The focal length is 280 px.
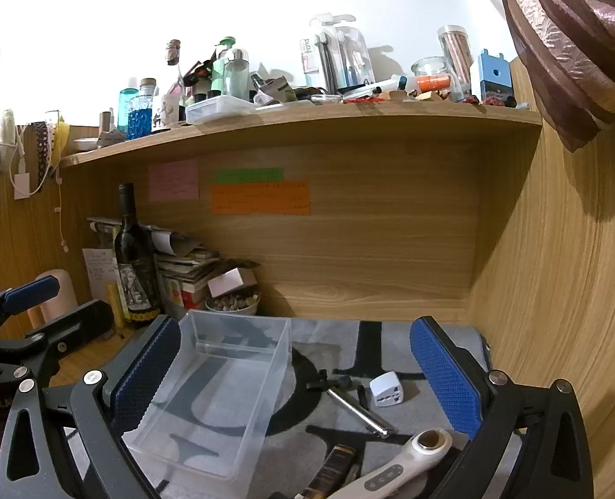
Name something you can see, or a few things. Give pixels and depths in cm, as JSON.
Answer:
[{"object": "grey mat", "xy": [389, 348], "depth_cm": 41.5}]

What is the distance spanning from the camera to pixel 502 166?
12.45 inches

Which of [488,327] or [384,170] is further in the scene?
[384,170]

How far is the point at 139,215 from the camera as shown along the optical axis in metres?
0.59

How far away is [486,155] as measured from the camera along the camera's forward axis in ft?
1.22

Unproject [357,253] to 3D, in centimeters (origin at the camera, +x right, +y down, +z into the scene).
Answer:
(9.3, 0.8, 50.5)

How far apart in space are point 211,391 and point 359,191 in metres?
0.40

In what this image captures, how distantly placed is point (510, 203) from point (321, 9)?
50.4cm

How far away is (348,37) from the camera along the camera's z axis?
1.198 ft

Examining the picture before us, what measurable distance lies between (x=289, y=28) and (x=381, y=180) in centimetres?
37.0

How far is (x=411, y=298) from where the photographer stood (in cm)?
50.1

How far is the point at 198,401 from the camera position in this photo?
0.30 m

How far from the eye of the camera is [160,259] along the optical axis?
48.2 cm

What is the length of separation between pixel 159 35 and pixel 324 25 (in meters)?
0.46

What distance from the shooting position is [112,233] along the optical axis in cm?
44.8

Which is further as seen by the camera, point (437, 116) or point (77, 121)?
point (77, 121)

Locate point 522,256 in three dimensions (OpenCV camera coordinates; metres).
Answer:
(0.275, 0.011, 0.271)
